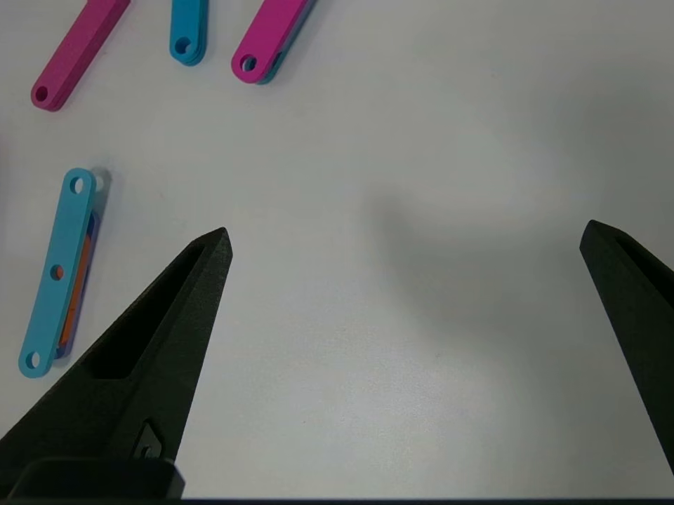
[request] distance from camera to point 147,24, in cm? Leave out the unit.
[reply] 27.5
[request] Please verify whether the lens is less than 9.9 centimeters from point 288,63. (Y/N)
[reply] N
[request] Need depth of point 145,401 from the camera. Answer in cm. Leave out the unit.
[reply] 7.9
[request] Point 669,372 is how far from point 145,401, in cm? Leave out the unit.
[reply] 9.5
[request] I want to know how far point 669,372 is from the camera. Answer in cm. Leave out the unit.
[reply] 8.1
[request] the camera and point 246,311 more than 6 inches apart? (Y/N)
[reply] Y
